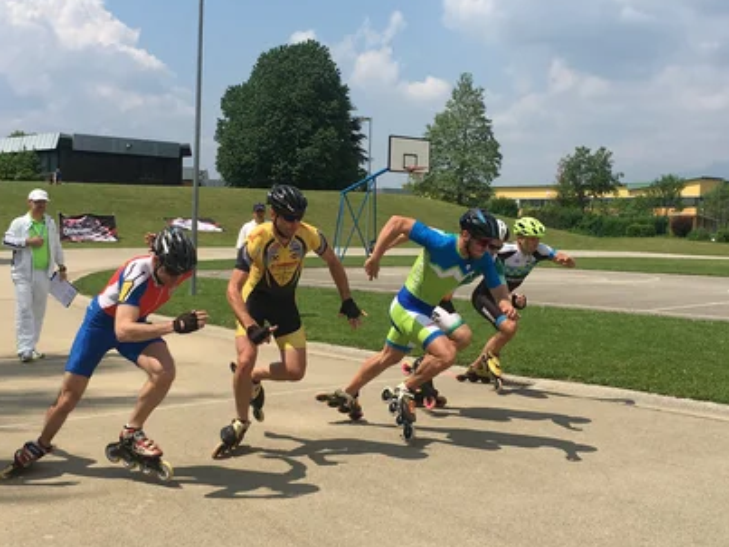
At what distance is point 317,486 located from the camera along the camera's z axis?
5.82m

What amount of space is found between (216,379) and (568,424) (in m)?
3.99

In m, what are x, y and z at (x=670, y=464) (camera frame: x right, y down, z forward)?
(2.27, 1.42, 6.57)

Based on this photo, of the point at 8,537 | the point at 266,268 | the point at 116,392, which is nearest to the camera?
the point at 8,537

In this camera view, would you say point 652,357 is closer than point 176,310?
Yes

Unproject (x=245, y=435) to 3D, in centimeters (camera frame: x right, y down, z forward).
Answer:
(-97, 131, 707)

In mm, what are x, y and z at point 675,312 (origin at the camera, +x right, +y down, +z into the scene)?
(6236, 775, 17664)

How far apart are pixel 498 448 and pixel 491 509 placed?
1.64 m

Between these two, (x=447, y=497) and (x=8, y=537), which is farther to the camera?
(x=447, y=497)

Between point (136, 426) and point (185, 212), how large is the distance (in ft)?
191

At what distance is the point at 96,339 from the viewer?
5.85 m

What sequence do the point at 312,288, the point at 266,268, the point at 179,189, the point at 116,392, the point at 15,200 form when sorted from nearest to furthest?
1. the point at 266,268
2. the point at 116,392
3. the point at 312,288
4. the point at 15,200
5. the point at 179,189

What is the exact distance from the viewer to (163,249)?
553 centimetres

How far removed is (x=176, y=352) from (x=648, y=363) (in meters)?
6.09

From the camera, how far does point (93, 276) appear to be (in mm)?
24984

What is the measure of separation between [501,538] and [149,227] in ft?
178

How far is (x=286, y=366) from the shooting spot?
692 cm

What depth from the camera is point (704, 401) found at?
8.68 meters

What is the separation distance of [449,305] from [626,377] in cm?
255

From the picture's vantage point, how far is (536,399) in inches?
360

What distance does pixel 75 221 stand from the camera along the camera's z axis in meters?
51.7

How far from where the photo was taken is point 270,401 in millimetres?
8614

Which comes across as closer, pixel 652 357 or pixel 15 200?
pixel 652 357
